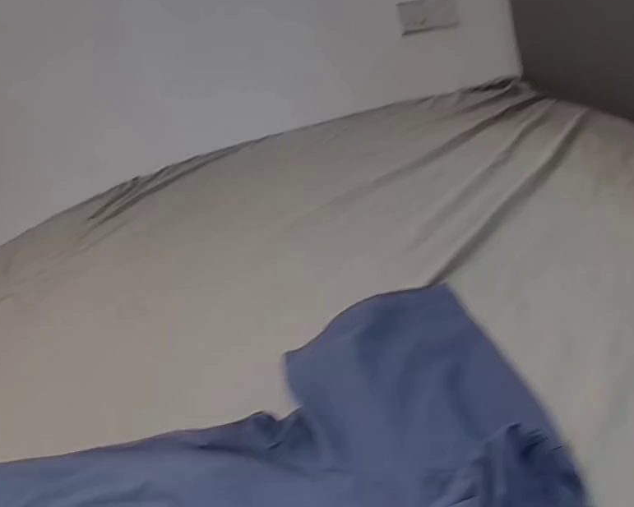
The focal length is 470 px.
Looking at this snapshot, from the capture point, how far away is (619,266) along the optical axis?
39.8 centimetres

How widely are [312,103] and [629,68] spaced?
0.878 m

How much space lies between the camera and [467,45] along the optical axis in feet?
4.246

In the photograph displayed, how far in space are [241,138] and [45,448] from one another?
3.776 feet

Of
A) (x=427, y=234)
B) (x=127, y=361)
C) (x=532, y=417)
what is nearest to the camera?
(x=532, y=417)

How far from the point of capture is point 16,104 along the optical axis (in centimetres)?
132.4

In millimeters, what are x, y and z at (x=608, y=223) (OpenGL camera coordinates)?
(333, 51, -476)

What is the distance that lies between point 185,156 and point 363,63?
602 millimetres

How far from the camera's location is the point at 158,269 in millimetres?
718

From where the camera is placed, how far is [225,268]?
637 millimetres

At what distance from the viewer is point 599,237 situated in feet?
1.488

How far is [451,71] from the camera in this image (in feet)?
4.373

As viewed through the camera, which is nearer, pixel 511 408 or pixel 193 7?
pixel 511 408

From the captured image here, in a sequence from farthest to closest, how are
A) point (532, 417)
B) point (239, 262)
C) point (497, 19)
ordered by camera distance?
1. point (497, 19)
2. point (239, 262)
3. point (532, 417)

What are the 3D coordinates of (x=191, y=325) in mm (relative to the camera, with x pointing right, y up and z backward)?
(-147, -79, -528)

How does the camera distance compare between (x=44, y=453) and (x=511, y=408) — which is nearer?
(x=511, y=408)

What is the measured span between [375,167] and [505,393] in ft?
1.971

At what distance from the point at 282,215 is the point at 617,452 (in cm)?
59.8

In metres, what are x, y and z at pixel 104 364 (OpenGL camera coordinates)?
(-0.256, -0.120, -0.513)

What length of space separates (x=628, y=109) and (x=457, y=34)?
0.641m

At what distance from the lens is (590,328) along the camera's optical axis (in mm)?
338

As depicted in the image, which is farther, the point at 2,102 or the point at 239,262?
the point at 2,102

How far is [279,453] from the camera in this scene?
0.989 feet
